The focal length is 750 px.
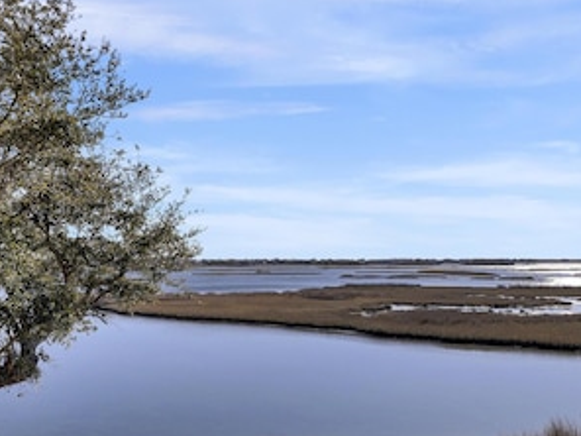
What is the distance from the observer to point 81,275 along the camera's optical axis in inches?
515

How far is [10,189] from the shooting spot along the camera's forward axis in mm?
11582

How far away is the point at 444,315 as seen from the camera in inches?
2667

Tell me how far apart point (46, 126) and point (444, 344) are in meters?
45.7

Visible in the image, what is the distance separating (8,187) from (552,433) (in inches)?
725

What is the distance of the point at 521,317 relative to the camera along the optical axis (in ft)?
211

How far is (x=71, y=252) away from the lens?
12904 millimetres

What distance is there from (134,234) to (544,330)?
47.3m

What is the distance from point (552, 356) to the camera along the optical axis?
47.4 meters

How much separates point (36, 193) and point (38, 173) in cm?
37

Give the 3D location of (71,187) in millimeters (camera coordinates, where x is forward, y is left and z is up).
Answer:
(12803, 3752, 506)

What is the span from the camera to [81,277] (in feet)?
43.0

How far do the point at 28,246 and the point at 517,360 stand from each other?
1531 inches

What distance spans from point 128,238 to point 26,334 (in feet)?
8.00

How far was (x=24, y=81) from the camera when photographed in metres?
11.0

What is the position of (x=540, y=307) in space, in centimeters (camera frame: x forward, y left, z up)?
(7966, -2685, -967)

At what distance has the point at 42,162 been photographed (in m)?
11.7

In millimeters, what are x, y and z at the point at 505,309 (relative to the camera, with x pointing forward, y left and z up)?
(77451, -22427, -9605)
